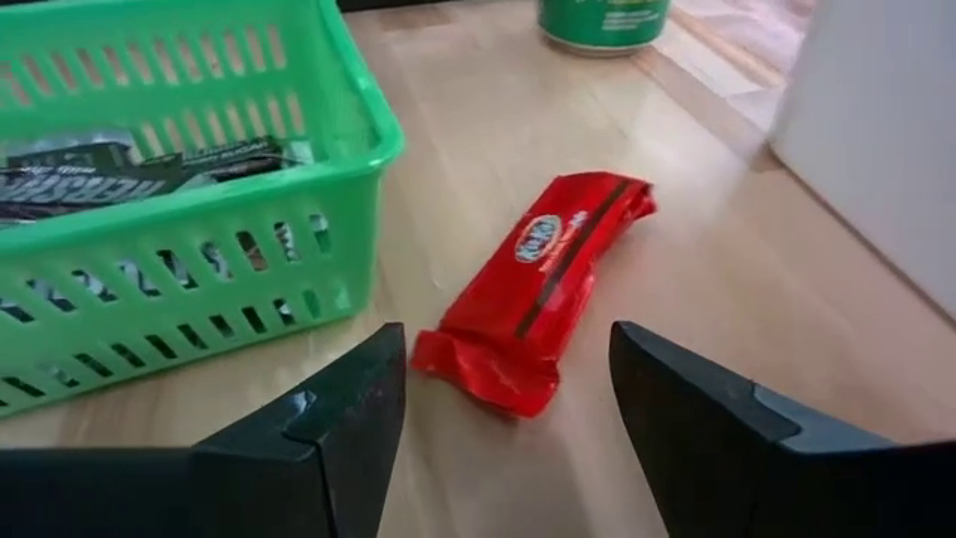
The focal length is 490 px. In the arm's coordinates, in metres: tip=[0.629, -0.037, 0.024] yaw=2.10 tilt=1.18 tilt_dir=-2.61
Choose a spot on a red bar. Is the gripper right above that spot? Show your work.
Red bar: pixel (541, 281)
Where the gripper would land: (520, 355)
Gap right in the picture: about 0.007 m
Gap up in the picture: about 0.019 m
Picture right, in the arm's axes = (cos(yaw), sin(yaw)) = (cos(2.10), sin(2.10)) = (-0.505, 0.863)
Picture up, in the arm's axes = (-sin(yaw), cos(yaw)) = (-0.863, -0.505)
Move = gap right * picture right + gap up * picture up = 0.007 * (-0.505, 0.863) + 0.019 * (-0.863, -0.505) = (-0.020, -0.004) m
Target = tip + move = (0.629, -0.037) + (-0.020, -0.004) = (0.609, -0.041) m
Distance to move = sqrt((-0.020)^2 + (-0.004)^2) = 0.02040 m
Lined up (within 0.02 m)? 0.02040 >= 0.02, so no
